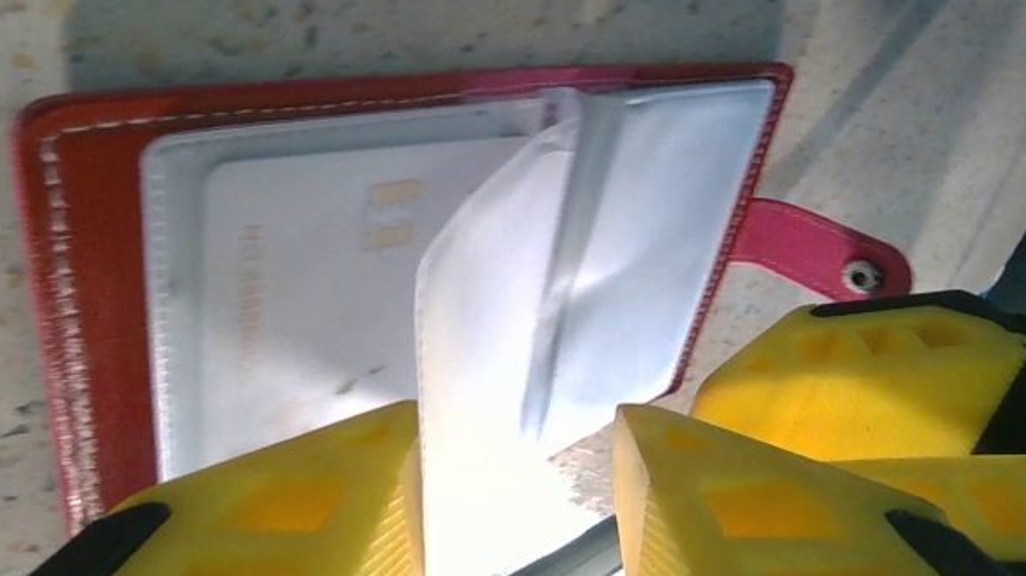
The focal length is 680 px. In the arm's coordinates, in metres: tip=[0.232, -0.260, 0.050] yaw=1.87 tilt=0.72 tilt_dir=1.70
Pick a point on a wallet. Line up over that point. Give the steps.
Wallet: at (269, 261)
Going straight down, the gripper lands at: (405, 317)
Error right in the image ≈ -0.019 m
Error up in the image ≈ 0.022 m
Image right, in the arm's axes = (cos(yaw), sin(yaw)) = (cos(1.87), sin(1.87)) = (-0.295, 0.956)
Image up, in the arm's axes = (-sin(yaw), cos(yaw)) = (-0.956, -0.295)
Move = error right × image right + error up × image up = -0.019 × (-0.295, 0.956) + 0.022 × (-0.956, -0.295) = (-0.015, -0.025) m
Target = tip + move = (0.232, -0.260) + (-0.015, -0.025) = (0.217, -0.285) m
Distance to move = √((-0.015)² + (-0.025)²) = 0.029 m
Lined up to begin with (within 0.02 m)? 0.029 ≥ 0.02, so no
